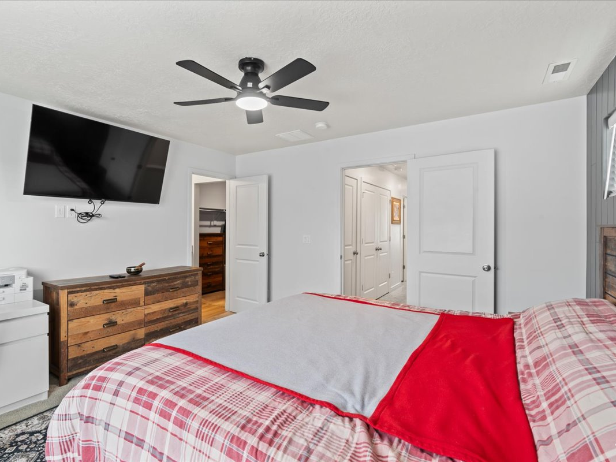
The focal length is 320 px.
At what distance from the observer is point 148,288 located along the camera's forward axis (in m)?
3.15

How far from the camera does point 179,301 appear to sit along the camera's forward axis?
3.47 metres

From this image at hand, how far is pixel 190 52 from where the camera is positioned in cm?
198

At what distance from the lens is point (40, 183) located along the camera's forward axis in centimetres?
268

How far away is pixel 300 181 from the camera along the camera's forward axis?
430 cm

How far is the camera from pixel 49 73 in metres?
2.21

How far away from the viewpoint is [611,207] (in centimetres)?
225

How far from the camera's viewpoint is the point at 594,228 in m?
2.60

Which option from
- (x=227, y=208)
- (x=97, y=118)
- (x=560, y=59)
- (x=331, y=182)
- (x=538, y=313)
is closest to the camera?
(x=538, y=313)

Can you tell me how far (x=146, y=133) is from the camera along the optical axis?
3.58 m

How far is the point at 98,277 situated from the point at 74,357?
0.78 meters

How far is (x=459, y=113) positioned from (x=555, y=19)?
1431mm

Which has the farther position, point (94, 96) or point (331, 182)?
point (331, 182)

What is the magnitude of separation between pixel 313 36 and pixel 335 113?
129 cm

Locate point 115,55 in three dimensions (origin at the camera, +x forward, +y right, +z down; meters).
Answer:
(2.01, -1.25, -1.14)

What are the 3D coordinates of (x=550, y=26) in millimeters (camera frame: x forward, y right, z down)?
(1797, 1320, -1119)

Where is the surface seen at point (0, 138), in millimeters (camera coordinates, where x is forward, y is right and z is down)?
(2534, -2562, -768)

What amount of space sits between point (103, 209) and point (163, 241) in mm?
778

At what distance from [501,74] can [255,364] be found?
2.57 metres

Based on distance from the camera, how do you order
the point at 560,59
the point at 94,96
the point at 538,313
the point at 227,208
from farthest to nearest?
the point at 227,208
the point at 94,96
the point at 560,59
the point at 538,313

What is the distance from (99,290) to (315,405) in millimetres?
2566

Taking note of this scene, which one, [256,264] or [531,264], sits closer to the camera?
[531,264]

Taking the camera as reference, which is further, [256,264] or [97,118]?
[256,264]
